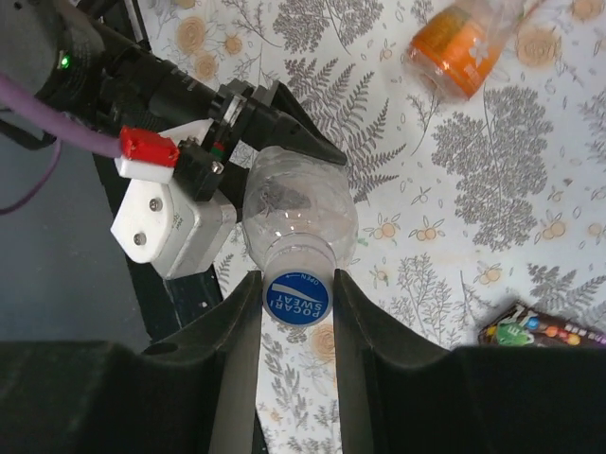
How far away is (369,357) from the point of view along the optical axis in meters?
0.067

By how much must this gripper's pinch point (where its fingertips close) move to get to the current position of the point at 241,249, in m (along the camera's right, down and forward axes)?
(-0.065, 0.000, 0.251)

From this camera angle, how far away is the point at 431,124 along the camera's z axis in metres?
0.318

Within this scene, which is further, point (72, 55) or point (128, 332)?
point (128, 332)

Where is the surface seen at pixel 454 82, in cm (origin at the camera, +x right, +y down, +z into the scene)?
(10.6, -10.4, 25.8)

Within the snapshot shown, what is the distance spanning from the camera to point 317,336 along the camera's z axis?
0.375 metres

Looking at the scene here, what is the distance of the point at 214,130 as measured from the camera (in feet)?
0.626

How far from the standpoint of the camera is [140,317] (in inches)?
18.29

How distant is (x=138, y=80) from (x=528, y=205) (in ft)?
0.966

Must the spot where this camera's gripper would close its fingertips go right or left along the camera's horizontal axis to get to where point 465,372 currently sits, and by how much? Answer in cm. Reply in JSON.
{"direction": "right", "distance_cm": 1.6}

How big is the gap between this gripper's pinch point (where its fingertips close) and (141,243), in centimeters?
7.4

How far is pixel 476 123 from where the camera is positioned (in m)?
0.305

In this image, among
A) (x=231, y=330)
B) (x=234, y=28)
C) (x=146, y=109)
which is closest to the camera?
(x=231, y=330)

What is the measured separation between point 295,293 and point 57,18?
15.5 centimetres

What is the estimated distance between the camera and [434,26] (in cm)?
25.4

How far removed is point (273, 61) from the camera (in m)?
0.367

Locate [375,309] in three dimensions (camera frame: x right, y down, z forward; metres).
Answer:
(0.020, 0.021, 0.101)

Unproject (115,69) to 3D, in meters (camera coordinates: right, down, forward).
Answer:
(-0.104, -0.089, 0.203)

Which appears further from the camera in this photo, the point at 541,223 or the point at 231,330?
the point at 541,223

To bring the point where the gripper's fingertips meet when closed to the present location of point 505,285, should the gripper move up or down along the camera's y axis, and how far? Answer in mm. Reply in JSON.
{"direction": "down", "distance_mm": 26}

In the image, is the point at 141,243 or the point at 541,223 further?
the point at 541,223

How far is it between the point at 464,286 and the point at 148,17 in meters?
0.441

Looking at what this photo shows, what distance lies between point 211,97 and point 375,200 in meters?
0.180

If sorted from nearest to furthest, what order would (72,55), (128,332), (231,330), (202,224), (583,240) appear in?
(231,330) < (202,224) < (72,55) < (583,240) < (128,332)

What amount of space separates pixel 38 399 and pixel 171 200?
132 millimetres

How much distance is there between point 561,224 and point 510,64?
0.133 m

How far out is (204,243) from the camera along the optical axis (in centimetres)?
16.2
